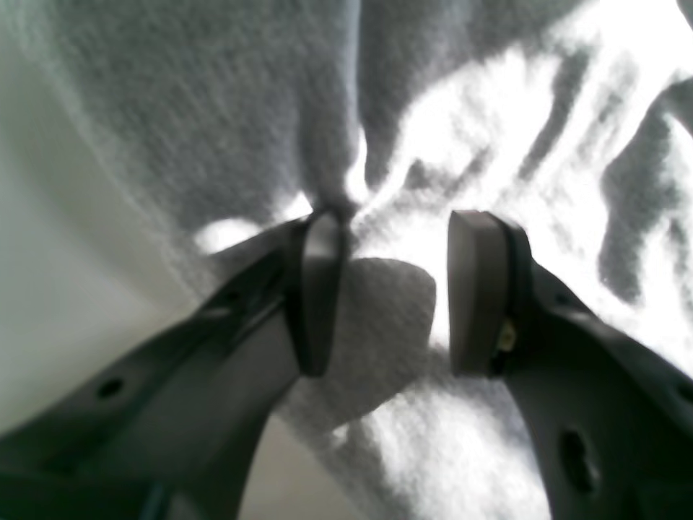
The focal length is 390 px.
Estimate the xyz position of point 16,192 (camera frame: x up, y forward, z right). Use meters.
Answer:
(0.016, 0.104, -0.077)

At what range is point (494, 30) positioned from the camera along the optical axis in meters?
0.117

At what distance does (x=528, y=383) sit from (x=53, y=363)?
11.4 cm

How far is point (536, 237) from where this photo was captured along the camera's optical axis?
0.125 meters

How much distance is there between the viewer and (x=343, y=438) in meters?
0.116

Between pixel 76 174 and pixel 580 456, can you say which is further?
pixel 76 174

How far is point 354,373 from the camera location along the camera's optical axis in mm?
116

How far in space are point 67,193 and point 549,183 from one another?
13.6cm

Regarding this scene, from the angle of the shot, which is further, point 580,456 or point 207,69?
point 207,69

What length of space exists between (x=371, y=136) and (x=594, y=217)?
0.085m

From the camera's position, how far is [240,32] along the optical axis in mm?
103

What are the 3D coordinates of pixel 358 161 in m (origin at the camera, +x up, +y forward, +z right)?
(0.028, 0.111, 0.004)

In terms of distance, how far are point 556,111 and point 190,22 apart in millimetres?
108

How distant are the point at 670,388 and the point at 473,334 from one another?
1.51 inches

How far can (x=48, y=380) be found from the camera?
0.348 feet

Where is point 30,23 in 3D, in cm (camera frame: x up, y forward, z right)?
(5.5, 10.1, -7.3)

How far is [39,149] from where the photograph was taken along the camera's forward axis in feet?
0.342

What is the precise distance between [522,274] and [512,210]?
0.159 ft

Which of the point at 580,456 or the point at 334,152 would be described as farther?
the point at 334,152

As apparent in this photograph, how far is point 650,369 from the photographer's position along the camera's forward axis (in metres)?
0.055

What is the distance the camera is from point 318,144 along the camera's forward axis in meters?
0.108
